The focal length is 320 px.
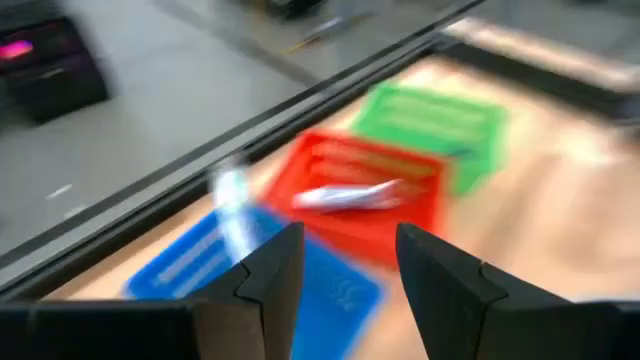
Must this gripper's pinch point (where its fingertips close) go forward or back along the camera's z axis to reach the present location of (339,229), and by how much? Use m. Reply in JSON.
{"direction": "forward", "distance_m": 0.162}

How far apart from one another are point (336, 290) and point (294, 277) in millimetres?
185

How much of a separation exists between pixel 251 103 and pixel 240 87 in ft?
0.68

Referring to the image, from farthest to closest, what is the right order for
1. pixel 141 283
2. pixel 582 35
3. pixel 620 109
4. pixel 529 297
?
pixel 582 35 → pixel 620 109 → pixel 141 283 → pixel 529 297

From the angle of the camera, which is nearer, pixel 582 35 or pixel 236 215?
pixel 236 215

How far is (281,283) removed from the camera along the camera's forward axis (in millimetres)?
74

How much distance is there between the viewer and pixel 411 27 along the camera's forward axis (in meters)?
2.73

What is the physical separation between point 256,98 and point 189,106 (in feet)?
1.34

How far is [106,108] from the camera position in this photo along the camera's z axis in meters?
1.95

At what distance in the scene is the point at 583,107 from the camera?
0.46 metres

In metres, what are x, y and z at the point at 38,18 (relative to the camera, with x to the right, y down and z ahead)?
(-1.495, -0.866, 1.691)

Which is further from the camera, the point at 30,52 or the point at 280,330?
the point at 30,52

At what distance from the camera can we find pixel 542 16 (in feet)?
8.69

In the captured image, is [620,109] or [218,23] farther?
[218,23]

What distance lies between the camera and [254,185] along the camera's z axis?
1.206ft

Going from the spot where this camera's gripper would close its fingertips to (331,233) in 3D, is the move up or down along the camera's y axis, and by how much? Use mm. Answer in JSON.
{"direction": "down", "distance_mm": 24}

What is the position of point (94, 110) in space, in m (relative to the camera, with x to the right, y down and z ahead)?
(-1.381, -0.439, 1.941)

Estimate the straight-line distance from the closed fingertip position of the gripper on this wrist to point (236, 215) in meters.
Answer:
0.17

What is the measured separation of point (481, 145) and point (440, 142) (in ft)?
0.17

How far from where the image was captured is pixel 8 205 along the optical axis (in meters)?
1.44

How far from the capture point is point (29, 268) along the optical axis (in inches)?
11.23

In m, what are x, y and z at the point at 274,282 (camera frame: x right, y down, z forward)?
(-0.010, 0.021, 0.069)

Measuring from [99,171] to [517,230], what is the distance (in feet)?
5.98

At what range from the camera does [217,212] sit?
0.27 m

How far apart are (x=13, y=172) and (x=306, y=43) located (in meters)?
1.99

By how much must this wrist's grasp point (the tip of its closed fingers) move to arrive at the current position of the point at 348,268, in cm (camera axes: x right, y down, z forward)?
(0.9, 4.4, 12.9)

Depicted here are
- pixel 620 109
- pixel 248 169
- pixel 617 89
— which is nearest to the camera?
pixel 248 169
